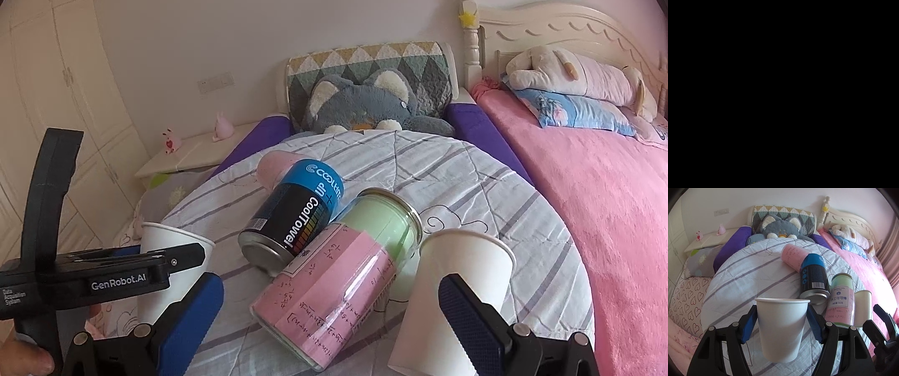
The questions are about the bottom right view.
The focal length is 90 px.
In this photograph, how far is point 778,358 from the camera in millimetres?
85

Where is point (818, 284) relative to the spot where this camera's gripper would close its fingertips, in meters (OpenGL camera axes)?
(0.066, 0.033, -0.021)

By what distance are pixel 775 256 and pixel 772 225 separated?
607 millimetres

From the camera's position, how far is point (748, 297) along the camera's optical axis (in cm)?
17.9

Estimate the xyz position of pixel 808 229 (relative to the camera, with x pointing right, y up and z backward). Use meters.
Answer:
(0.292, 0.576, -0.799)

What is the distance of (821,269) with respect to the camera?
0.173 meters

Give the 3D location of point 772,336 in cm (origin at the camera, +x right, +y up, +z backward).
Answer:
(-1.0, -6.0, -8.7)

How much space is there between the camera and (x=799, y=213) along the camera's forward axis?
72.3 centimetres

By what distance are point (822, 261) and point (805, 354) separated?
0.206 metres

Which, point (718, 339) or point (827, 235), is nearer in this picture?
point (718, 339)

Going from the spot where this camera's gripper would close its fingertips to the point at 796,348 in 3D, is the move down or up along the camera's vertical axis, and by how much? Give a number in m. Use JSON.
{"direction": "down", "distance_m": 0.051}

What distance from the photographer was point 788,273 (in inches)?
9.24

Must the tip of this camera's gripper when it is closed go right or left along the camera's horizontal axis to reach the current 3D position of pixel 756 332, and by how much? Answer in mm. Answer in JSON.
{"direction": "left", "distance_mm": 46}

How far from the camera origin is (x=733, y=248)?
0.501 m

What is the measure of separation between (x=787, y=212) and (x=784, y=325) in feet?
3.273

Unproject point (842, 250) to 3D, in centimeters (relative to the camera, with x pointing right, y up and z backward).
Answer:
(62.6, 34.0, -71.9)

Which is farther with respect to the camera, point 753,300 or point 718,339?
point 753,300

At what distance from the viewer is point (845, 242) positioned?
2.452ft

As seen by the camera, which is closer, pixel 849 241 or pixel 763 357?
pixel 763 357

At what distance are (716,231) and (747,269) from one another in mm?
1304

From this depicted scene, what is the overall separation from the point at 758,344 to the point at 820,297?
0.143m

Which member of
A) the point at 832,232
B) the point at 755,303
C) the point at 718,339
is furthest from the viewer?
the point at 832,232

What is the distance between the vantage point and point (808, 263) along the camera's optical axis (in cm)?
18.9

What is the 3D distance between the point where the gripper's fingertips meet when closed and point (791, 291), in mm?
75

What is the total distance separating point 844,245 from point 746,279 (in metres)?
1.044

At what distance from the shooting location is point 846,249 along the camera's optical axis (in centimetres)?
74.8

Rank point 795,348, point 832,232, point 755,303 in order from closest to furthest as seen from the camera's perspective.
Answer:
point 795,348, point 755,303, point 832,232
